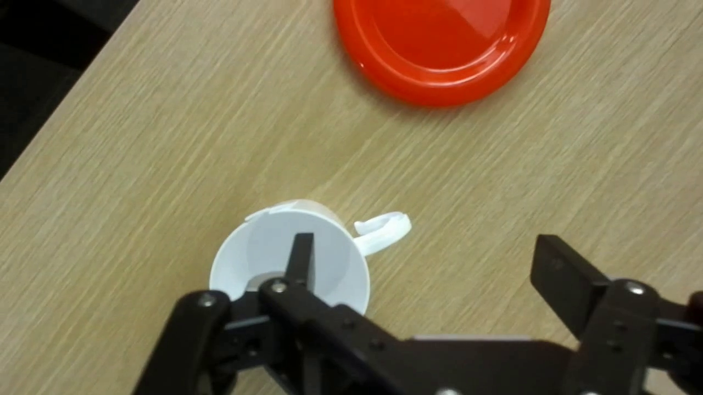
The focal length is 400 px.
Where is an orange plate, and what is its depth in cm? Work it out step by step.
Position in the image: (440, 50)
Endpoints: (348, 53), (531, 53)
Size in pixels = 531 - 348 = 183 px
True size ≈ 11.3 cm
Depth = focal length * true size / size in pixels = 400 * 11.3 / 183 = 24.7 cm
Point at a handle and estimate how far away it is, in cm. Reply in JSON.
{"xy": [386, 228], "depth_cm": 19.4}
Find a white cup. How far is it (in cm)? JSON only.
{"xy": [250, 262], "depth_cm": 18.2}
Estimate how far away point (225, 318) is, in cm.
10.3
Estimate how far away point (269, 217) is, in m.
0.18
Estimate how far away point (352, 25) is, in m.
0.24
